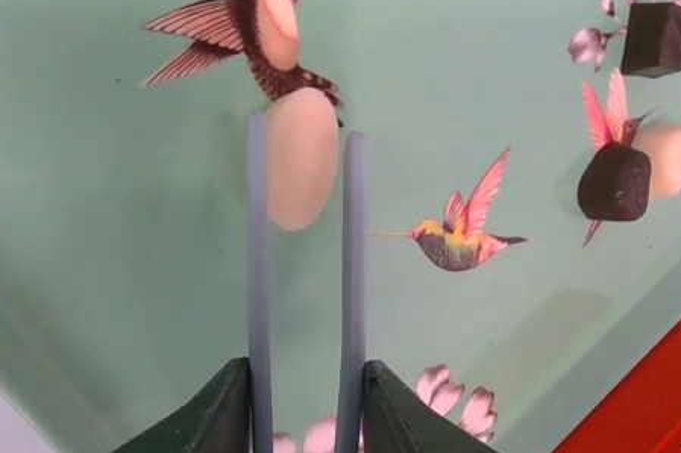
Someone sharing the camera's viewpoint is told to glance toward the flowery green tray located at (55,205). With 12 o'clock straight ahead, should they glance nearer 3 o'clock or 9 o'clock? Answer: 9 o'clock
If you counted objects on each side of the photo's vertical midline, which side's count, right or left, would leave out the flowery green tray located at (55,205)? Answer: right
